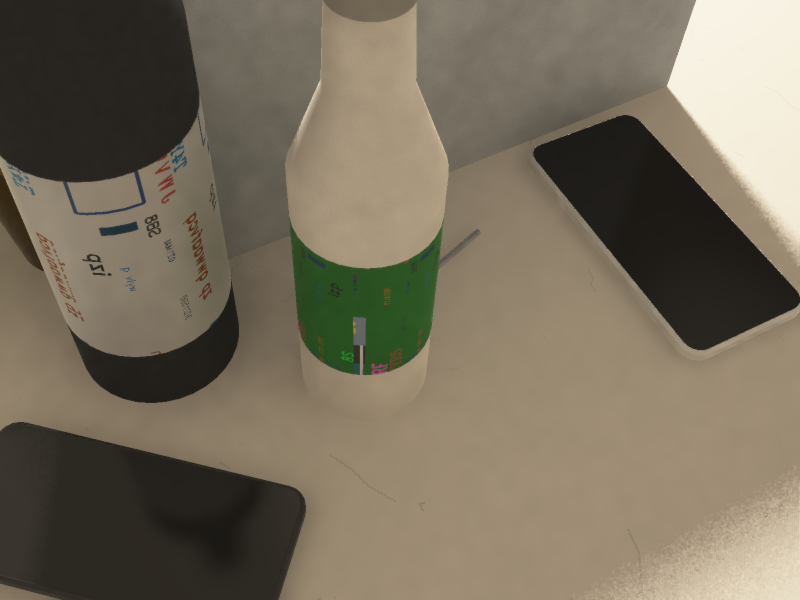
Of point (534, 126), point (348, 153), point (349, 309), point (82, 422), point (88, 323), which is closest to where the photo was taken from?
point (348, 153)

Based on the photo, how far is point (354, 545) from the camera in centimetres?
41.5

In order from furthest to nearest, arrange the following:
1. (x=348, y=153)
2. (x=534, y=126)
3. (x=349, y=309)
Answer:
(x=534, y=126), (x=349, y=309), (x=348, y=153)

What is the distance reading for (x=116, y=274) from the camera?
0.37m

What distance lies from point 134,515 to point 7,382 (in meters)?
0.10

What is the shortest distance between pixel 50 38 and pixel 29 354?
215mm

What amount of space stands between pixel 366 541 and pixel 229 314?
120 millimetres

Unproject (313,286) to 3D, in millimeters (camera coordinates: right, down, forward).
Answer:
(-34, -5, 379)

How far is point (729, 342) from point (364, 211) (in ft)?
0.75

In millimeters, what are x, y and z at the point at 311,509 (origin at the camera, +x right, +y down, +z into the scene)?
(-39, 91, 424)

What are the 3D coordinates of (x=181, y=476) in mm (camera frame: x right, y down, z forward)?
(-95, 77, 422)

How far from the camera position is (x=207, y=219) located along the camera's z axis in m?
0.39

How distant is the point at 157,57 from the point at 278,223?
0.638 ft

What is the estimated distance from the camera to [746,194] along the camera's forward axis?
0.54 meters

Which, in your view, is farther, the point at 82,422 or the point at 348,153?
the point at 82,422

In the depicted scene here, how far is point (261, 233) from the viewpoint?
0.50 meters

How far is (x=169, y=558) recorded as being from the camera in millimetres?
400

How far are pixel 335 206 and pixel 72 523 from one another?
18.5 cm

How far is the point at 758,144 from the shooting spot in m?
0.57

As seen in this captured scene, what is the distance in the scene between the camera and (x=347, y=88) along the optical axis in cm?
30.8

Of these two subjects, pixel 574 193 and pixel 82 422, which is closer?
pixel 82 422

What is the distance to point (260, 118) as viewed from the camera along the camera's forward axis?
44.0cm

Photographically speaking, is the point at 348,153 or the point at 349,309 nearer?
the point at 348,153
